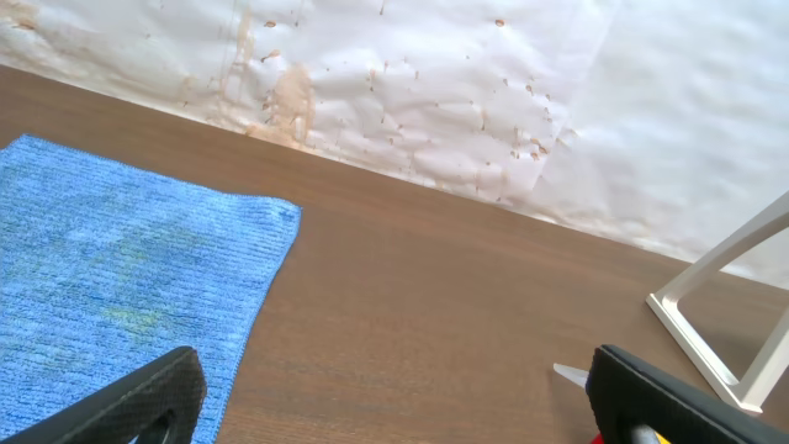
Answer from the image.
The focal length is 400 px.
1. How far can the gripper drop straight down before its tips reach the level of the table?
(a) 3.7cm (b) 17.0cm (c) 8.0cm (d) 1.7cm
b
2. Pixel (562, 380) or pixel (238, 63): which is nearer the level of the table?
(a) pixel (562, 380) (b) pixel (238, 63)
a
